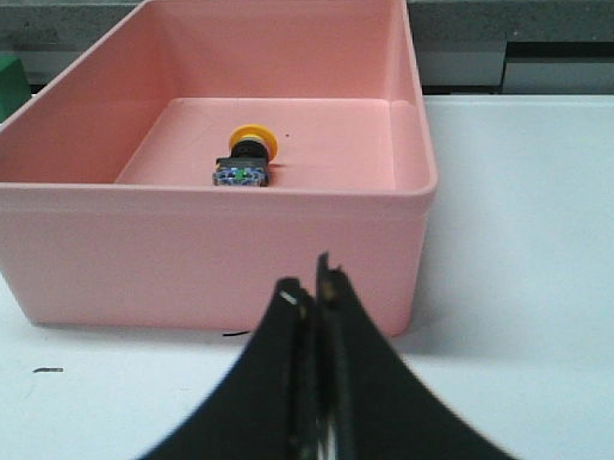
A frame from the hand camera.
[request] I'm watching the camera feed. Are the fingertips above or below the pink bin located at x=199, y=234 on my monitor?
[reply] Below
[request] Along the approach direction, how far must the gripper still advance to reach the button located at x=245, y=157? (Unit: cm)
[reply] 30.9
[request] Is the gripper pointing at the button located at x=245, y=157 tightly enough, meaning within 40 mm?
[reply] Nope
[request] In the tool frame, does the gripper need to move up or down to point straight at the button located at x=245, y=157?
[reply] down
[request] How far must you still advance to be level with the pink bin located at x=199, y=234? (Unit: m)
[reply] 0.163
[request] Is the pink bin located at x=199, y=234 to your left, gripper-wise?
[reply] Yep
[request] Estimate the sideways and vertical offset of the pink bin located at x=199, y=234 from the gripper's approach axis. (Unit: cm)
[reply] 5.6 to the left and 6.7 down
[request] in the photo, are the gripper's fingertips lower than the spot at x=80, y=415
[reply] Nope
